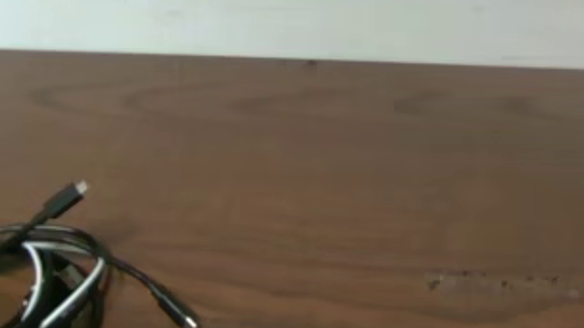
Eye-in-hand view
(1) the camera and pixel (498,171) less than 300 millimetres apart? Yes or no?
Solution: No.
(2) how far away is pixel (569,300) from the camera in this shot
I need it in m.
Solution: The depth is 0.335 metres.
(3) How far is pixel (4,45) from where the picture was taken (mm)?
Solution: It's about 653 millimetres away.
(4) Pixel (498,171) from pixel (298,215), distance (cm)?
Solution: My estimate is 14.6 centimetres.
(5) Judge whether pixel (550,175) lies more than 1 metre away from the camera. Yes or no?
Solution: No.
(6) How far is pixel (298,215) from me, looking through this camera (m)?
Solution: It's roughly 0.403 metres from the lens.
